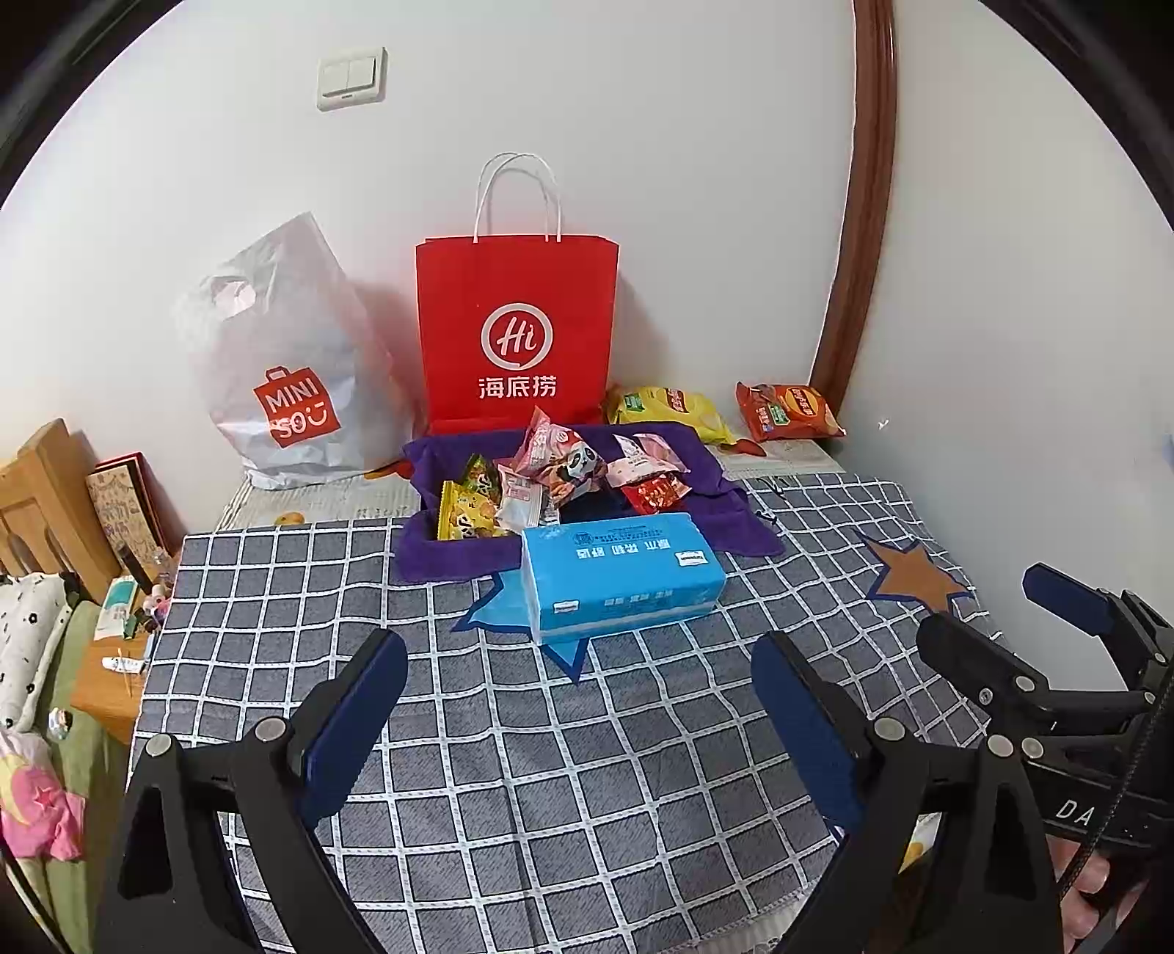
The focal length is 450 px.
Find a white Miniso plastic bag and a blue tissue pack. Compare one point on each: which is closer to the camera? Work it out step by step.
White Miniso plastic bag: at (291, 365), depth ≈ 39.7 cm
Blue tissue pack: at (596, 577), depth ≈ 34.0 cm
Comparison: 34.0 < 39.7
Answer: blue tissue pack
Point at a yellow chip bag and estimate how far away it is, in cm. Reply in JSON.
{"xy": [633, 405], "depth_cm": 61.9}
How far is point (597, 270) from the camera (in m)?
0.462
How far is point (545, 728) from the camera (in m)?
0.292
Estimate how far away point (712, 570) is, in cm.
35.5
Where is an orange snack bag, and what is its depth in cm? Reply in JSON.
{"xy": [776, 412], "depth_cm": 67.8}
